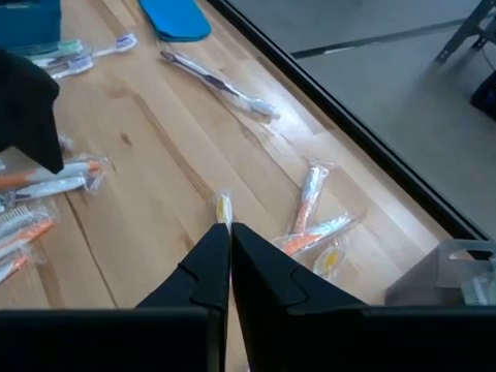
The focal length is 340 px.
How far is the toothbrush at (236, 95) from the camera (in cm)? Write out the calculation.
Physical size ≈ 19.0 cm
Edge pixels: (160, 54), (277, 118)
Size in pixels = sqrt((277 - 160)^2 + (118 - 54)^2) = 133 px
Distance from the camera = focal length * physical size / size in pixels = 340 * 19.0 / 133 = 48.6 cm
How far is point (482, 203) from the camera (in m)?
1.74
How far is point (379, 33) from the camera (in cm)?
268.8
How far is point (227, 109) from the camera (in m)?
0.44
